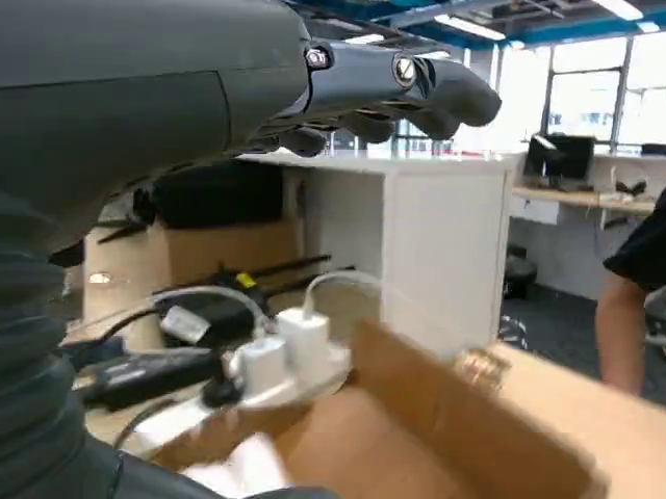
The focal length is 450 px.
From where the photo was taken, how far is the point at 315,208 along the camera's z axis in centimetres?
84.7

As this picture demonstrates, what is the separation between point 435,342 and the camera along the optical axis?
49.9 cm

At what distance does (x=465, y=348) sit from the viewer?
0.530 metres

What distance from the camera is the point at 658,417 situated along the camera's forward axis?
409 mm

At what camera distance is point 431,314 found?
48.5cm

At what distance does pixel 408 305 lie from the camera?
464 millimetres

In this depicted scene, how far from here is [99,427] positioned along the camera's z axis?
0.441m
